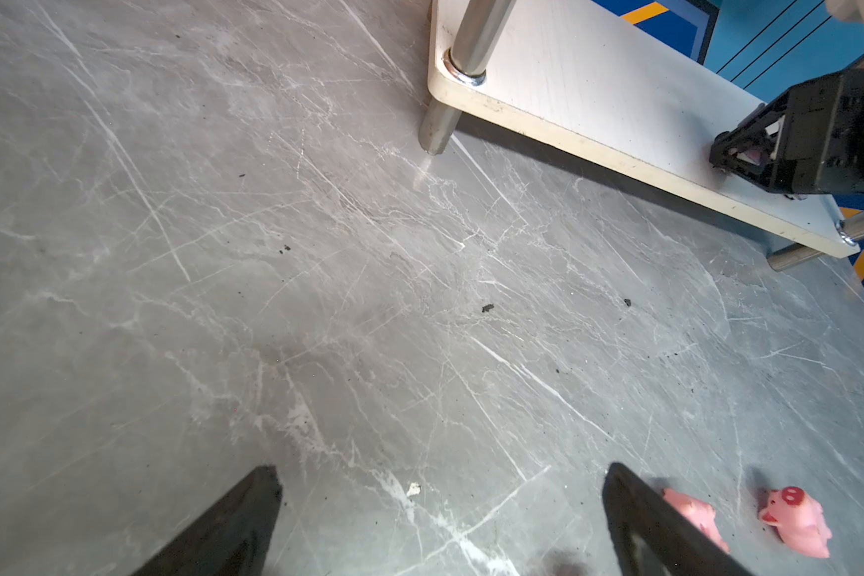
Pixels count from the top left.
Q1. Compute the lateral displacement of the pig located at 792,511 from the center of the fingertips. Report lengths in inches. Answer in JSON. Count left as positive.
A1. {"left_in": -10.2}

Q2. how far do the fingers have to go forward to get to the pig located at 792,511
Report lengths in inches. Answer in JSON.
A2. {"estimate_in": 3.4}

